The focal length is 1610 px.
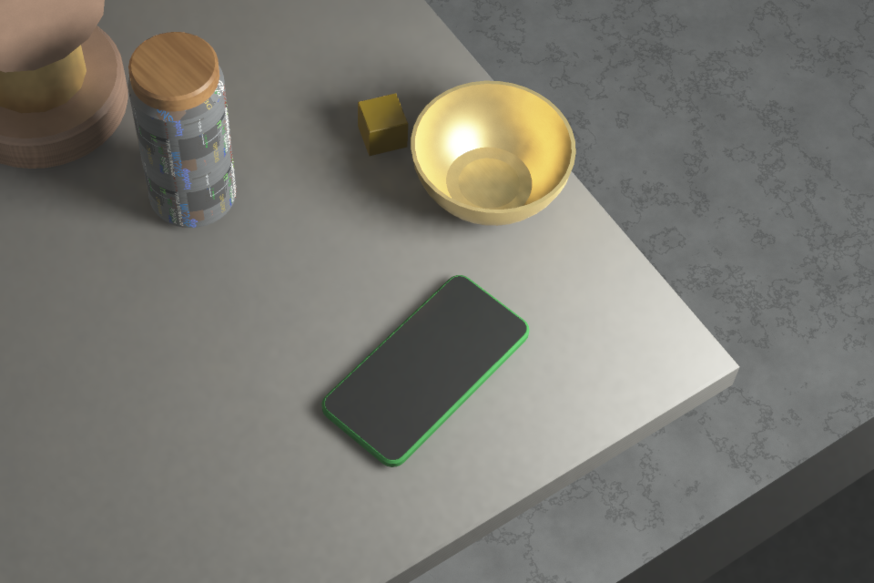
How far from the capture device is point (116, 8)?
4.192 ft

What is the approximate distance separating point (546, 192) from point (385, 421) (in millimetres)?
218

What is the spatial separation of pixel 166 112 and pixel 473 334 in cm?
26.0

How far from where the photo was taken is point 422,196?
1.194 m

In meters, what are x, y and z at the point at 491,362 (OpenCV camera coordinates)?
(0.037, 0.049, 1.112)

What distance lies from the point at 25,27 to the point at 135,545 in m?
0.351

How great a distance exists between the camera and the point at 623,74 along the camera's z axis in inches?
90.86

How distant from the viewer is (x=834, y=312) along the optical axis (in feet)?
6.917

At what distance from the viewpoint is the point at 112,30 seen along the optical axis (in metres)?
1.266

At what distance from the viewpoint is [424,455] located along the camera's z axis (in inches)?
42.56

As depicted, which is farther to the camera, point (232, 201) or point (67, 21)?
point (232, 201)

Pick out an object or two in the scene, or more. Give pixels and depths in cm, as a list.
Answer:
- bowl (492, 151): 121.2 cm
- block (382, 124): 119.0 cm

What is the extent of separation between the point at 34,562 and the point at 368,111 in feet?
1.329

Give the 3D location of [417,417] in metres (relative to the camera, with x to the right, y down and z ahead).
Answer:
(-0.013, 0.085, 1.087)

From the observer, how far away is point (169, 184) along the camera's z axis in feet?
3.674

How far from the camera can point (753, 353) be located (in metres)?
2.071

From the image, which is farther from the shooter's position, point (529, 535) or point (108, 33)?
point (529, 535)
